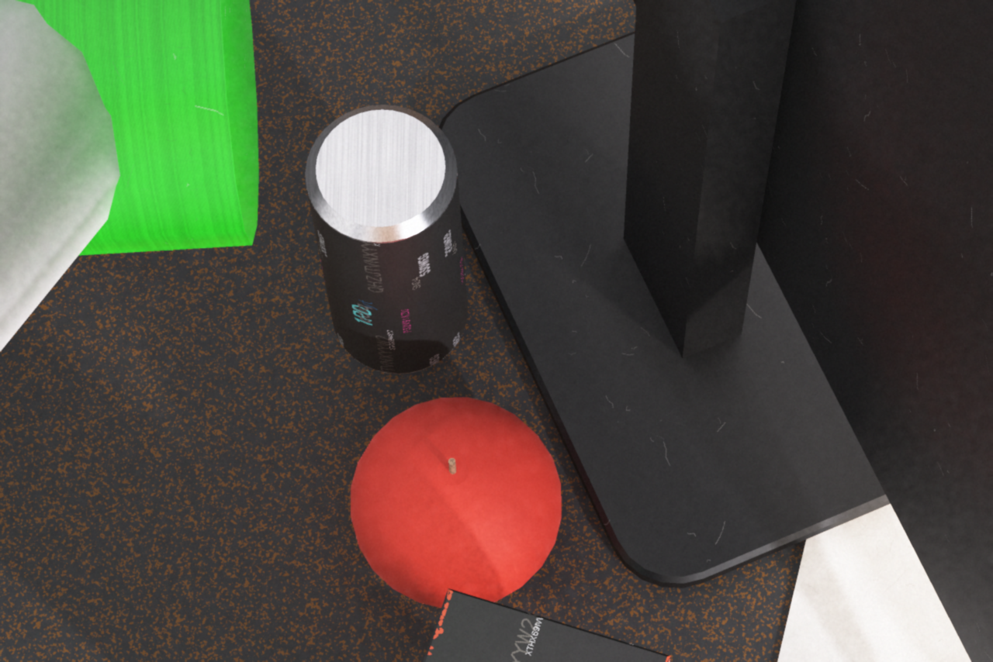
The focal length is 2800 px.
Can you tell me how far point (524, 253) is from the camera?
1.092 metres

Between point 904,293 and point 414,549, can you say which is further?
point 414,549

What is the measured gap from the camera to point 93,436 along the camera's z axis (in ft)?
3.544

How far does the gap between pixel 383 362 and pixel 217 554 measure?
97 mm

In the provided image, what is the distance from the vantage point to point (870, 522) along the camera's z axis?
1058mm

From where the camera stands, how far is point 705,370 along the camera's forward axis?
3.517 ft

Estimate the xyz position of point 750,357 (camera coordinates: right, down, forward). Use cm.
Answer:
(9.7, 1.0, 107.4)

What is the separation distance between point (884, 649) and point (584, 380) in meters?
0.151

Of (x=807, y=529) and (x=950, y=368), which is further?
(x=807, y=529)

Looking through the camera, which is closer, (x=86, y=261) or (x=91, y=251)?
(x=91, y=251)

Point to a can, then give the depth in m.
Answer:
(389, 236), 0.966 m

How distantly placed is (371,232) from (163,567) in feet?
0.578

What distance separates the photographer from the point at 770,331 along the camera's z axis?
1.078 meters

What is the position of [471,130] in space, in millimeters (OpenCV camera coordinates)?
(-10, -80, 1113)

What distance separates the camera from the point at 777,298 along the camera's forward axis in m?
1.083

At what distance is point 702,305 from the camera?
1.031m

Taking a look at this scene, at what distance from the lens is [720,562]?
3.423 feet

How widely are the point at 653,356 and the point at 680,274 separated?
65 millimetres
